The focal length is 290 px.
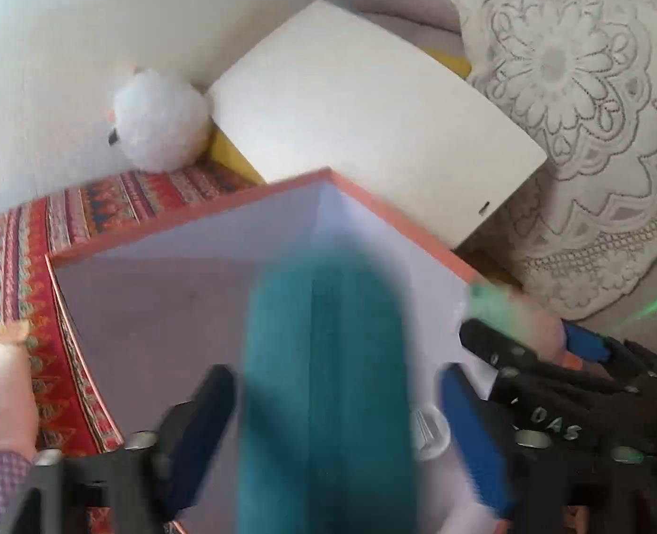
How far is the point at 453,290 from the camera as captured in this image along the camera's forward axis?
31.4 centimetres

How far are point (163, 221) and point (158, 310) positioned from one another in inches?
4.17

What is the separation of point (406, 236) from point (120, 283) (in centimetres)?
31.7

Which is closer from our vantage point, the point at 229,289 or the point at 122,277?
the point at 122,277

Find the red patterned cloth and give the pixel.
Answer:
(35,248)

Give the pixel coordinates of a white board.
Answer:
(379, 120)

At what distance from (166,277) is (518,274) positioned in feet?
1.764

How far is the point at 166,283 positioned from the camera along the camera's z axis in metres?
0.293

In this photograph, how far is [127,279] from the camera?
246 mm

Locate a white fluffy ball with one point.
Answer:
(157, 120)

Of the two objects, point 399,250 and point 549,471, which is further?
point 399,250

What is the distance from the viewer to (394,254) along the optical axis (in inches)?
14.22

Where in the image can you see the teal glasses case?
[327,380]

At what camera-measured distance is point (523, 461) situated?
5.1 cm

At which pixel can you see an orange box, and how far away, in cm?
[388, 212], 35.2 cm

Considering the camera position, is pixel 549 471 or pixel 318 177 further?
pixel 318 177

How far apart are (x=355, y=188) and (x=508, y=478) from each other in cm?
35.9

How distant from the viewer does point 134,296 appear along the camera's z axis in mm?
260

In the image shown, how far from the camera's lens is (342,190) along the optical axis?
378mm

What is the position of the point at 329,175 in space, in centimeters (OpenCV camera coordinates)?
(0.1, -12.5, 39.2)

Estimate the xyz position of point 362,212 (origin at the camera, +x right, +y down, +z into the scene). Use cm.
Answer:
(4.3, -6.9, 37.0)

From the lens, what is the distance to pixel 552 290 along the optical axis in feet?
1.316

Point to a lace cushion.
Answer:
(591, 111)
